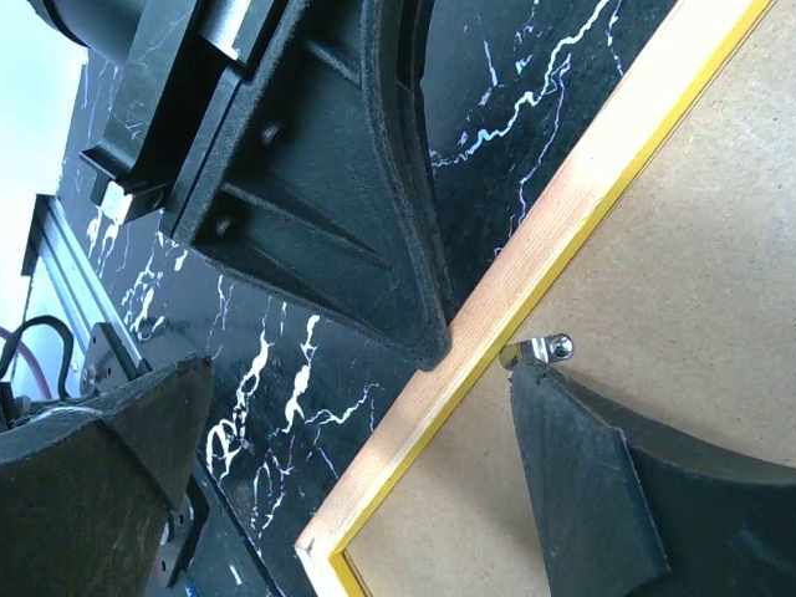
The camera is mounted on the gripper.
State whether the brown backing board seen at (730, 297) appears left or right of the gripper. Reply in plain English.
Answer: The brown backing board seen at (730, 297)? right.
